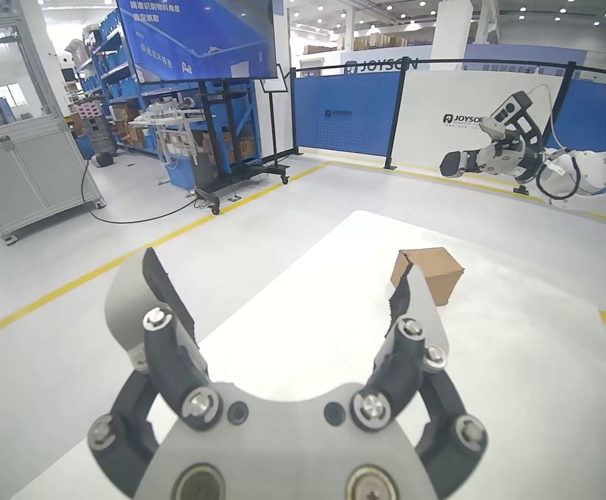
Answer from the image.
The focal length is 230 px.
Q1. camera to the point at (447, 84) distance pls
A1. Around 2.12 m

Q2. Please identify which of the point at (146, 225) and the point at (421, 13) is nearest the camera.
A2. The point at (146, 225)

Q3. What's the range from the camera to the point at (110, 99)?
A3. Around 3.89 m

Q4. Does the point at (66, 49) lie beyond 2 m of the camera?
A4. Yes

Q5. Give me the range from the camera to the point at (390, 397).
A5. Around 0.06 m

